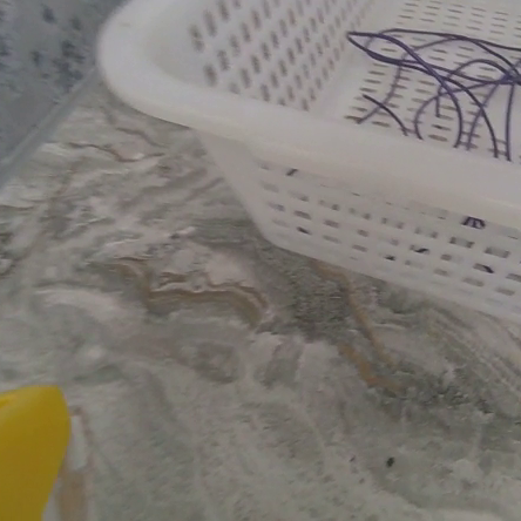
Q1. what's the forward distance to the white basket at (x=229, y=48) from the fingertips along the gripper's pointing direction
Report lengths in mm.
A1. I'd say 118 millimeters.

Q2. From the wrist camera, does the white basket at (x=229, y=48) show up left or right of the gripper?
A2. Left!

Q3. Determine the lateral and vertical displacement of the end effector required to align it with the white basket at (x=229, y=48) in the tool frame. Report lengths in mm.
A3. Go 25 millimeters to the left and 62 millimeters up.

